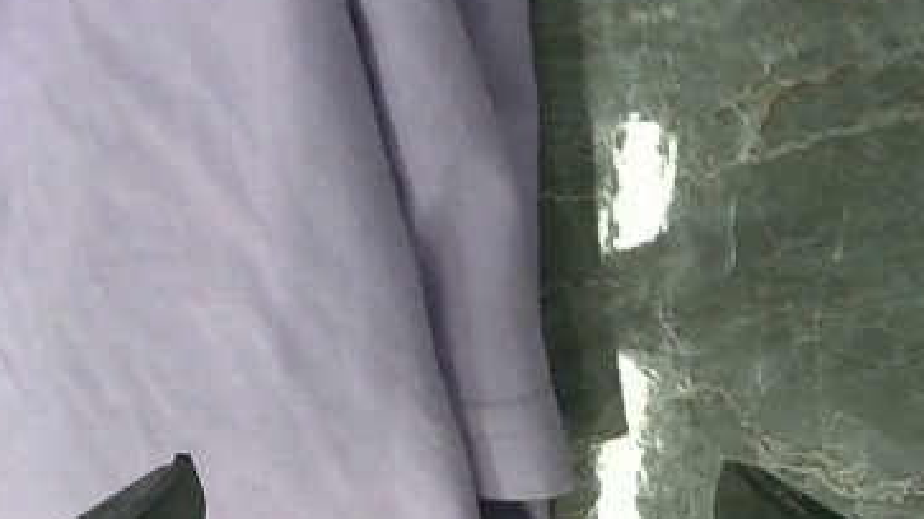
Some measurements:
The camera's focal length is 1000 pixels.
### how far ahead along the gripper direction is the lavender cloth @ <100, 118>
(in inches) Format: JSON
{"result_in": 3.1}

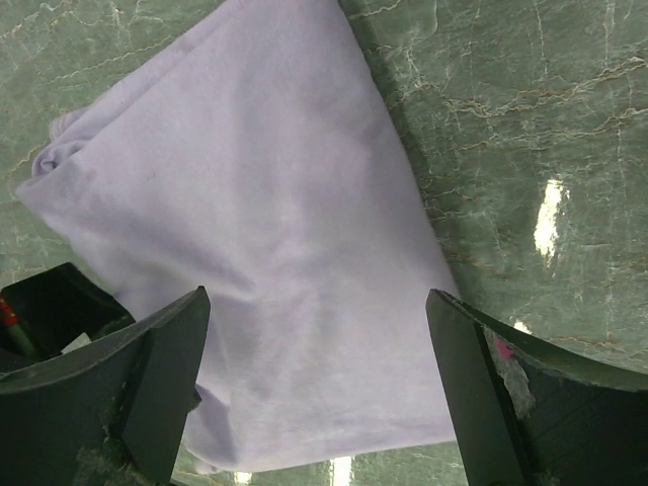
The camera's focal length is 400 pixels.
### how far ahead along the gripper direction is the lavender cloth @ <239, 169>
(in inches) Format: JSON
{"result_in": 3.6}

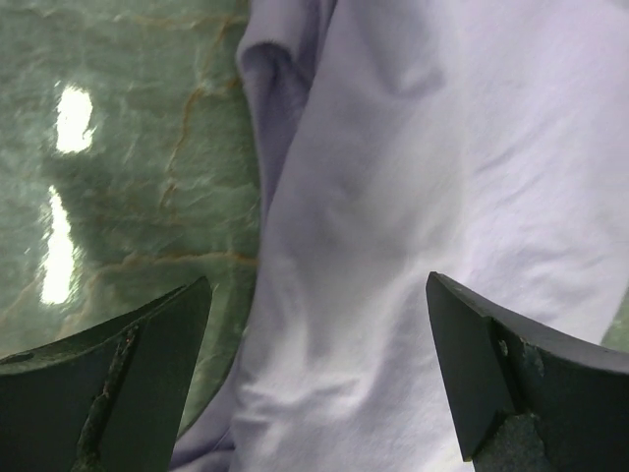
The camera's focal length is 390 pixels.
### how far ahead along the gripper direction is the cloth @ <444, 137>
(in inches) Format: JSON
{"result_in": 2.5}

